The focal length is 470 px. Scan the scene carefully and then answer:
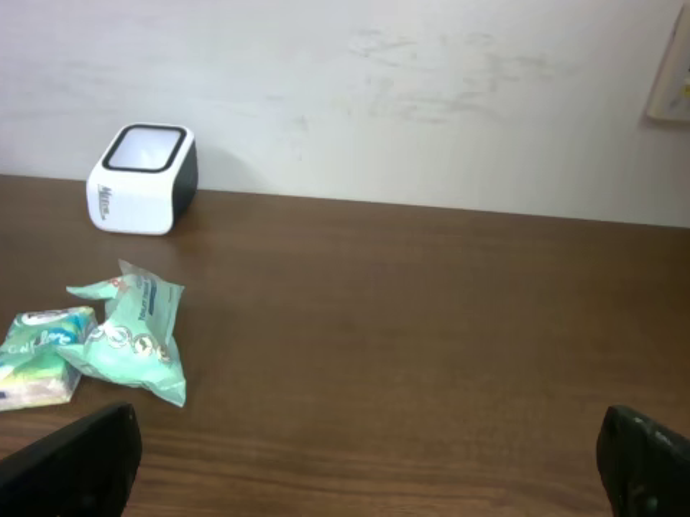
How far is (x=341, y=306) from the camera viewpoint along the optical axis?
41.9 centimetres

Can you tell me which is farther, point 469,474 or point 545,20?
point 545,20

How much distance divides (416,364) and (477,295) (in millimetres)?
122

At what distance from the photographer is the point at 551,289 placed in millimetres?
460

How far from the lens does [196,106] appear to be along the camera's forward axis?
58.5cm

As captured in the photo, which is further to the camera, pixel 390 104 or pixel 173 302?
pixel 390 104

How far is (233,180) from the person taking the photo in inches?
24.80

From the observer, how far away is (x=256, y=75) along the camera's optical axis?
56.1 centimetres

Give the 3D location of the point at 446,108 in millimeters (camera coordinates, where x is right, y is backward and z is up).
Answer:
(124, -560, 183)

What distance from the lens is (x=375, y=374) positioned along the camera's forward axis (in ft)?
1.14

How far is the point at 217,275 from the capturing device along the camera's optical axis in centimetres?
45.3

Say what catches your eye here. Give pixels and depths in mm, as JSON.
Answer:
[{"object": "scanner", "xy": [141, 178], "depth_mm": 496}]

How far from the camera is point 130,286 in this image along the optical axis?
1.093ft

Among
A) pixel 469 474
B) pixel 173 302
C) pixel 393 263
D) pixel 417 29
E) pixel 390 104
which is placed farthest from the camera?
pixel 390 104

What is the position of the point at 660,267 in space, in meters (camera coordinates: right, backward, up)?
(0.360, -0.512, -0.011)

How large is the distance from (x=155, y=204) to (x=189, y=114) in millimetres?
155

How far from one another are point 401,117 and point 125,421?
20.98 inches

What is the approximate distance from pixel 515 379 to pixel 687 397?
13.1 centimetres
